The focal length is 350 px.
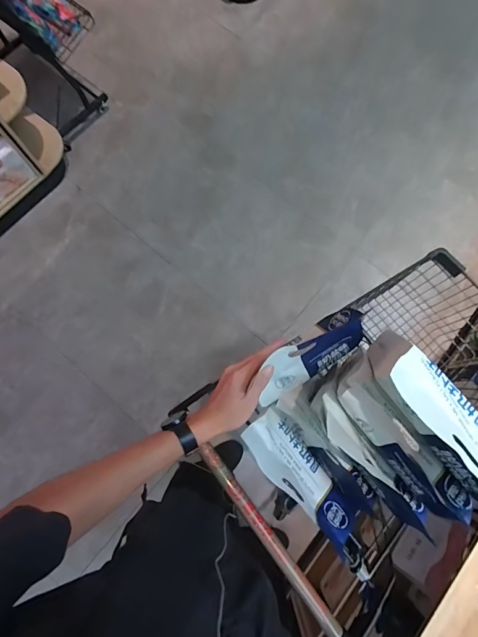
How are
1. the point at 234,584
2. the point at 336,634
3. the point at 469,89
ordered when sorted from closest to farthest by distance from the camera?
the point at 234,584, the point at 336,634, the point at 469,89

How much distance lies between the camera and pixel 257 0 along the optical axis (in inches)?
85.31

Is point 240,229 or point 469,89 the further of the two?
point 469,89

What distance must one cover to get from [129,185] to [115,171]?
0.394 ft

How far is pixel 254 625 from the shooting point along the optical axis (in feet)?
1.34

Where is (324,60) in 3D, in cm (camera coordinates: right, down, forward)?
(45.7, -137.8, 187.8)

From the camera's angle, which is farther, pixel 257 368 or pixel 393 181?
pixel 393 181

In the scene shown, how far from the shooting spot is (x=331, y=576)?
116.9 centimetres

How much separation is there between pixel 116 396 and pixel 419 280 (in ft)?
3.92

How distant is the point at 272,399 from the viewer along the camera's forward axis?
55.9 cm

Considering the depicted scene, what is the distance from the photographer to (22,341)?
1479 millimetres

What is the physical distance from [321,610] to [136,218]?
153.4 centimetres

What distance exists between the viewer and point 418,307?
42.19 inches

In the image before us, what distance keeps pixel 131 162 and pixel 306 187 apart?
0.86m

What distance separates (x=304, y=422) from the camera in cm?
57.9

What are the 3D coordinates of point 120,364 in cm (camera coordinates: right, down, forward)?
(-49.8, 19.4, 148.1)

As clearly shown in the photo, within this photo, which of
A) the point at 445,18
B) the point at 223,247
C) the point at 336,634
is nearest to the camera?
the point at 336,634

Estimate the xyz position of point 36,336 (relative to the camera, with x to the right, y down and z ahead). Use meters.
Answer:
(-0.857, 0.075, 1.490)

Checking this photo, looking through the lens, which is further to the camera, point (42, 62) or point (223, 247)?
point (42, 62)

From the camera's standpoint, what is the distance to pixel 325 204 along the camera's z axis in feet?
5.48

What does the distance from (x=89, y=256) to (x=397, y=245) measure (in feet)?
4.54

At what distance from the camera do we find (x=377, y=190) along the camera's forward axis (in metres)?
1.69

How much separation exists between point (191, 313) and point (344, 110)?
128.0 centimetres
